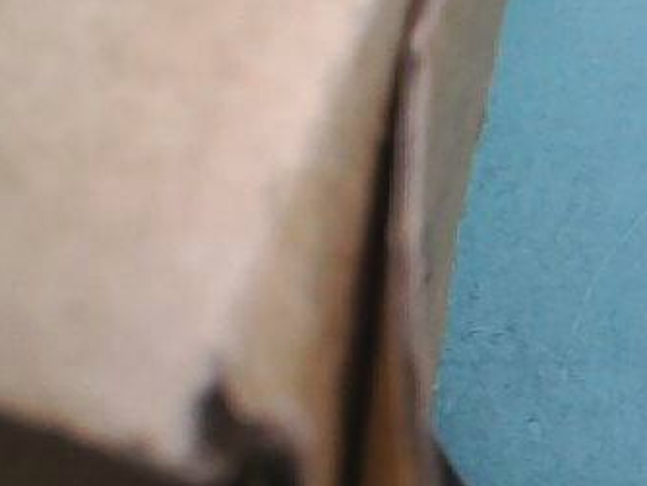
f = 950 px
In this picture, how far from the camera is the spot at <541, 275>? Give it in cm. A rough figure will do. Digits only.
26
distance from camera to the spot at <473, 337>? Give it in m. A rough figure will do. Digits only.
0.25
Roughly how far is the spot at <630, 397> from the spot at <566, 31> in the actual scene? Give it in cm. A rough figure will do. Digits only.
12
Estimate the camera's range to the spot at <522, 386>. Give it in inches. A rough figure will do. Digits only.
10
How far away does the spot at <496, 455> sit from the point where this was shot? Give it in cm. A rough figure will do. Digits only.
24
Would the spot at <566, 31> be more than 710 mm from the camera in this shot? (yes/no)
no
